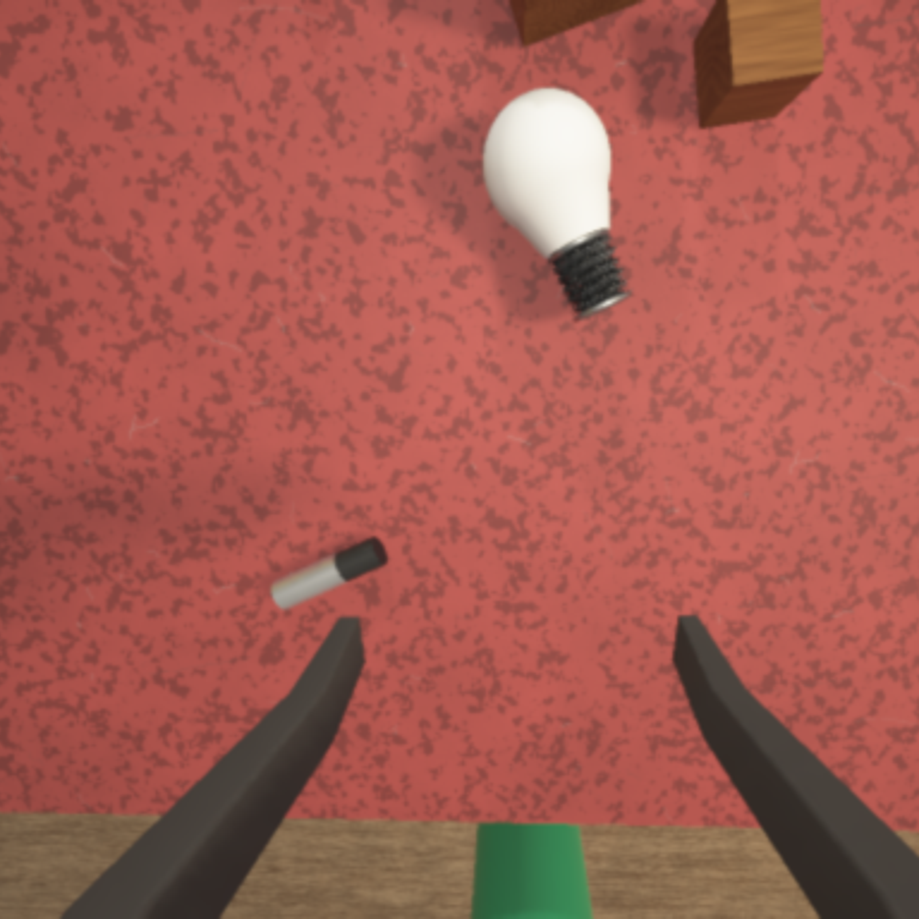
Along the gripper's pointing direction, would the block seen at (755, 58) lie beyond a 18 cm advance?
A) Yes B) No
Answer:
B
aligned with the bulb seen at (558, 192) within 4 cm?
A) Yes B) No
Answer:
B
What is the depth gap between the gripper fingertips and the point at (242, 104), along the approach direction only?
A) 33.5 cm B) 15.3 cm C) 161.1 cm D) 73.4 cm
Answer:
B
